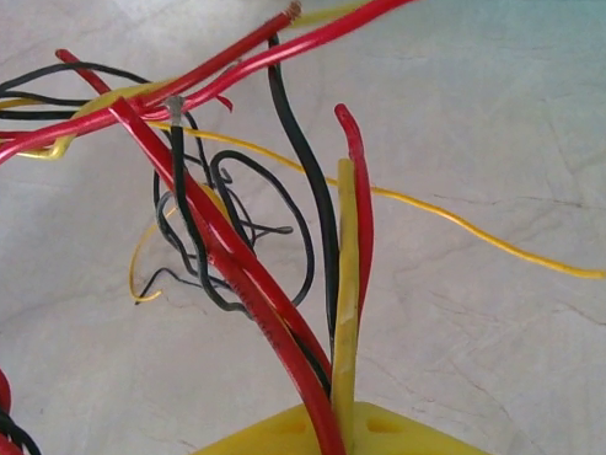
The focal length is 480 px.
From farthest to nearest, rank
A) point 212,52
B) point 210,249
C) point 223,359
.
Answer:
point 212,52 → point 223,359 → point 210,249

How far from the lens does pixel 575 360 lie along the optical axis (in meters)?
0.186

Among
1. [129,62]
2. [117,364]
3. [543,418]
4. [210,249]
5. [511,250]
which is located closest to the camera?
[210,249]

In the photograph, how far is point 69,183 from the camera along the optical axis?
35.3 cm

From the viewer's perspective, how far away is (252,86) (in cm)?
31.1

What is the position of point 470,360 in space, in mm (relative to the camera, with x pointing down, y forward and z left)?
(58, 202, -72)

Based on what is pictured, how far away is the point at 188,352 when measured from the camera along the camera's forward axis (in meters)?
0.262

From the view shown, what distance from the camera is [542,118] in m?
0.227

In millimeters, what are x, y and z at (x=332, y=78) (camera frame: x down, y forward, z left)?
(-88, 289, -18)

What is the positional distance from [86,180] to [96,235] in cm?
4.8

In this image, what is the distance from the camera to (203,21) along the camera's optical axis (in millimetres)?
356

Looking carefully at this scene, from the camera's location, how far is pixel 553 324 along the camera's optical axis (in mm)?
194

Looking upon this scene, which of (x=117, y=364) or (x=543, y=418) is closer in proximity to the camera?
(x=543, y=418)

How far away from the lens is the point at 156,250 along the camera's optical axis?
0.297 meters

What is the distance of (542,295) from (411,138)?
10.3 cm

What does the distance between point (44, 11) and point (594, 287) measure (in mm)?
489

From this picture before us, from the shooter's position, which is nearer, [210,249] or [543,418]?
[210,249]

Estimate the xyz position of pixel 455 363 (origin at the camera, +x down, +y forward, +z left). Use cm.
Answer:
(5.9, 20.4, -6.6)

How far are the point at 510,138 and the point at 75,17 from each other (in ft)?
1.243

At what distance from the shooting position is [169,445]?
9.71 inches

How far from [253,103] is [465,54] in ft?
0.421

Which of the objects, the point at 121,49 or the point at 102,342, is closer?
the point at 102,342

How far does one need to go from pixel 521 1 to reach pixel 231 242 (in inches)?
9.78
